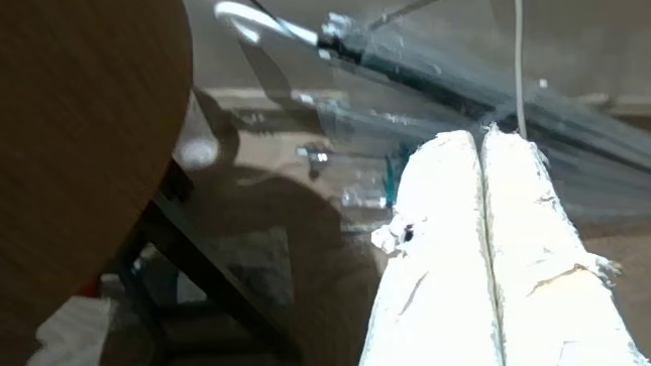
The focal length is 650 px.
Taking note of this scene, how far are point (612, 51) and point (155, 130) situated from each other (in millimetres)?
563

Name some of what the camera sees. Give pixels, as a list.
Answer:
- clear umbrella [540,118]

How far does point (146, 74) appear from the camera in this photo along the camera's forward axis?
366mm

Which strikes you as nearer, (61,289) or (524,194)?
(524,194)

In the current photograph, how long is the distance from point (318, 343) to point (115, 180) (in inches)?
19.47

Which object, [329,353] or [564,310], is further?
[329,353]

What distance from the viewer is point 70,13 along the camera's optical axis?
30.3 cm

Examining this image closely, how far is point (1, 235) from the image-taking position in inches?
12.26

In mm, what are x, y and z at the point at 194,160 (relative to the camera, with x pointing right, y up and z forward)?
(-185, 31, 963)

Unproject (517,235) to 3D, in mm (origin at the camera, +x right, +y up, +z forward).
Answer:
(29, -8, 96)

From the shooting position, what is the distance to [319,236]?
2.841ft

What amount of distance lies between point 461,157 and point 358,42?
0.63 meters

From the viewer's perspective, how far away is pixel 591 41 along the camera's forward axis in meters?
0.71

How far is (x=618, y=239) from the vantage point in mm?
783

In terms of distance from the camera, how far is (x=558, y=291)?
0.09m

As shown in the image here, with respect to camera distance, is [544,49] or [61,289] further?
[544,49]

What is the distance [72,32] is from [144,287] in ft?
1.93

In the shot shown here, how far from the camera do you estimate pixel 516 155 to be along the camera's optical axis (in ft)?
0.38
